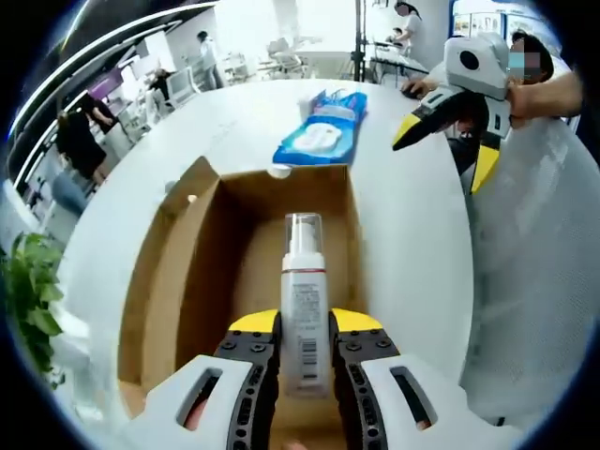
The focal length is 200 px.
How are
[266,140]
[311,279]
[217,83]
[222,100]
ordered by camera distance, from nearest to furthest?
[311,279], [266,140], [222,100], [217,83]

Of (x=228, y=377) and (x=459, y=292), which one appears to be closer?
(x=228, y=377)

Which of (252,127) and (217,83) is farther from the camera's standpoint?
(217,83)

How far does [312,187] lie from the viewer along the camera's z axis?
0.23 metres

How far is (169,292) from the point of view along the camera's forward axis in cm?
16.0

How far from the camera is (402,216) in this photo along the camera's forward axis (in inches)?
10.59

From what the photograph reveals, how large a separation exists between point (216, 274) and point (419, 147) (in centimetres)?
44.0

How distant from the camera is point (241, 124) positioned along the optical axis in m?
0.48

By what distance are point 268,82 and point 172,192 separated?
2.445ft

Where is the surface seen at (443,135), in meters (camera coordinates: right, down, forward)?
(0.354, -0.227, 0.383)

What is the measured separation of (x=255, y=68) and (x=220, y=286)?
185.24 inches

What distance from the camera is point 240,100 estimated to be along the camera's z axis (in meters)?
0.61

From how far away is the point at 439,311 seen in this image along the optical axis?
18.7cm

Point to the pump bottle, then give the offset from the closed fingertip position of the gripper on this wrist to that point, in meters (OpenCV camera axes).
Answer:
(303,300), offset (0.001, -0.008, -0.021)

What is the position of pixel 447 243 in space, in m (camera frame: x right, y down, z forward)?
(0.205, 0.029, 0.235)

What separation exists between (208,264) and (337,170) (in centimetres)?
17.2

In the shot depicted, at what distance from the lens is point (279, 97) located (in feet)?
1.85

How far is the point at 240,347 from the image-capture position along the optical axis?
70 mm
